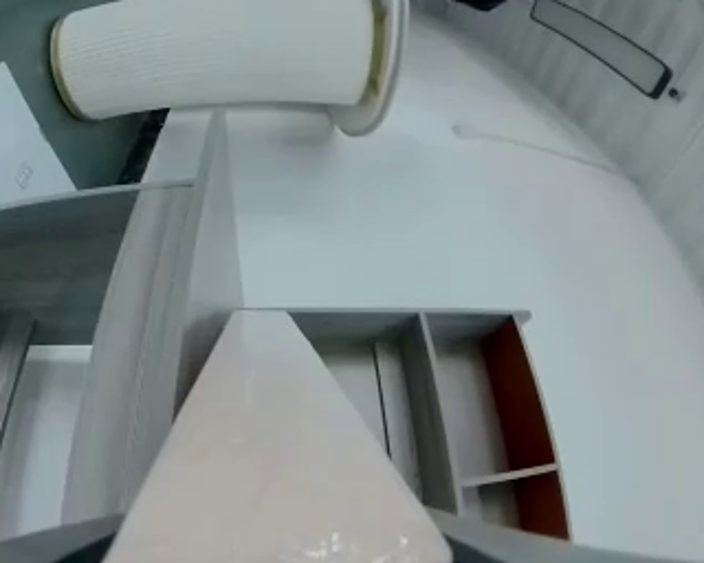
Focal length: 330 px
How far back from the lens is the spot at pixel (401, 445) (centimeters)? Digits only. 56.6
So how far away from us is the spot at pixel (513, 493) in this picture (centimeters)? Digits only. 54.8
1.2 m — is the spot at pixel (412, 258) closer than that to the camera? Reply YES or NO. YES
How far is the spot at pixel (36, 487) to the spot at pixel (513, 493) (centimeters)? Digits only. 90.5
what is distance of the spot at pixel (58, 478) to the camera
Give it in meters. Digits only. 0.373
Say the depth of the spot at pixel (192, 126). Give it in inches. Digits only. 44.7
